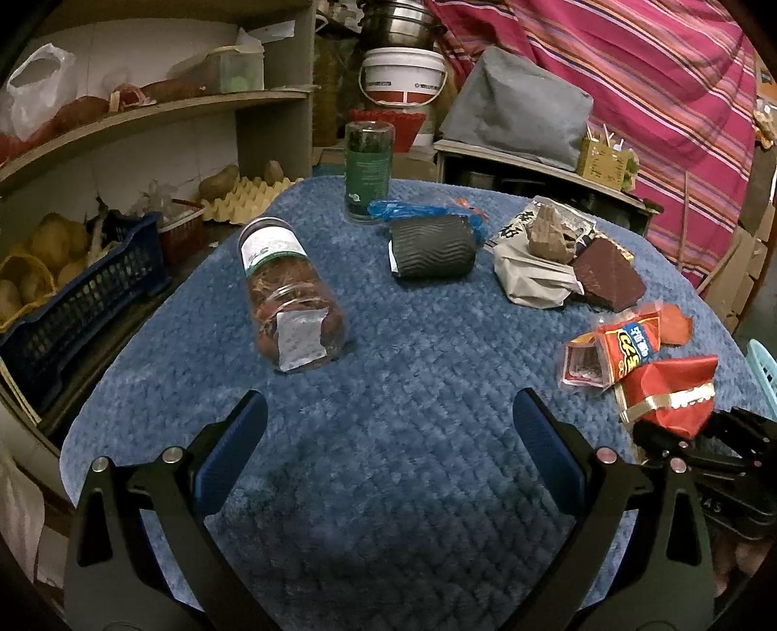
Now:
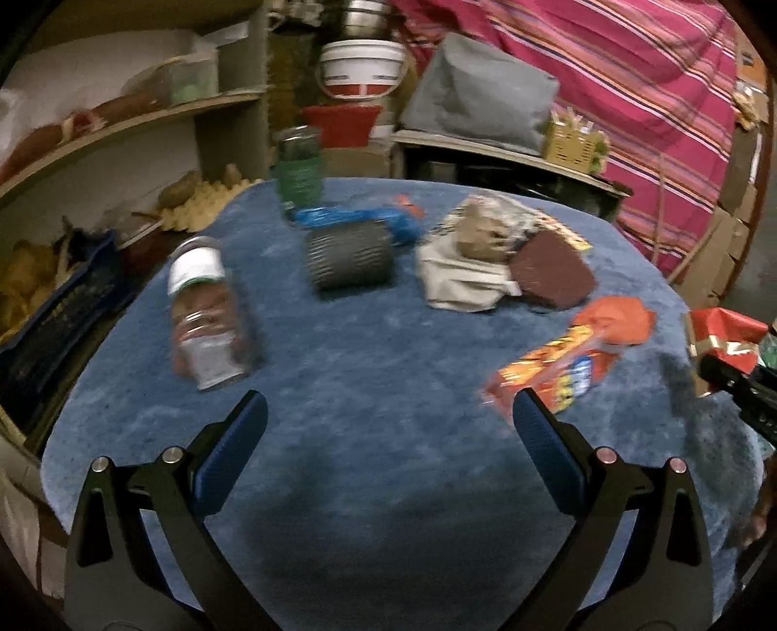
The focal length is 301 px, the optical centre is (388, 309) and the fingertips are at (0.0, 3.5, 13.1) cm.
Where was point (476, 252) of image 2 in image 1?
[550, 252]
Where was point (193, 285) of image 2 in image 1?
[275, 260]
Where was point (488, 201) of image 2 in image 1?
[549, 208]
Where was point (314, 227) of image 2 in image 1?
[392, 219]
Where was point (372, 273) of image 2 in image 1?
[453, 265]
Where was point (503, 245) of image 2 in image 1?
[572, 248]
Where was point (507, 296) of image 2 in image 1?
[573, 296]
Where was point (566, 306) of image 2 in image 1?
[621, 308]
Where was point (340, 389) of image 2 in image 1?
[438, 373]
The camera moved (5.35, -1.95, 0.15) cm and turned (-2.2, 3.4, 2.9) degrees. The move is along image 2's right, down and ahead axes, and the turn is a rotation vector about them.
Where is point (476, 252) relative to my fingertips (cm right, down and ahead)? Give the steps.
In image 1: (550, 252)
Lens distortion: too large to triangulate
Depth by eye ~ 25.3 cm
Right of the camera ~ 7.7 cm
Down from the camera ~ -5.0 cm
Offset = (right, down, depth) - fingertips = (7.7, -5.0, 25.3) - (0.0, 3.5, 13.1) = (7.7, -8.5, 12.2) cm
Is that point where the fingertips would close? no
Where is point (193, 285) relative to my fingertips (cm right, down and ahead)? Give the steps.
In image 1: (275, 260)
Lens distortion: too large to triangulate
Depth by eye ~ 18.6 cm
Right of the camera ~ -14.3 cm
Down from the camera ~ -1.7 cm
Offset = (right, down, depth) - fingertips = (-14.3, -1.7, 18.6) - (0.0, 3.5, 13.1) = (-14.3, -5.2, 5.5) cm
Is that point where the fingertips would close? no
